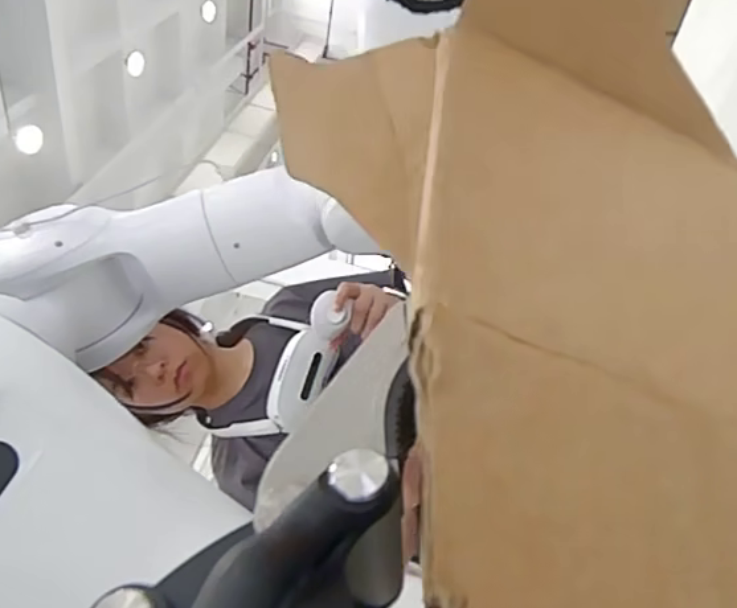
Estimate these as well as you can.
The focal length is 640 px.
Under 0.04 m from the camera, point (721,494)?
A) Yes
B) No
B
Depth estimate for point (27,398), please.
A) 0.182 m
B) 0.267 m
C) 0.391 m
C
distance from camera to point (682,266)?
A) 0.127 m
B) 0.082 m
B
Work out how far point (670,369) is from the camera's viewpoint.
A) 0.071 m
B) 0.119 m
A
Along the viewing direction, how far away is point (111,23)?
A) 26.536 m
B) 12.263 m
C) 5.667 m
C
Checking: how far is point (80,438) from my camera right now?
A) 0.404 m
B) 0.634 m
A
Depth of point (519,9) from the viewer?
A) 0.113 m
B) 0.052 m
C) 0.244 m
A
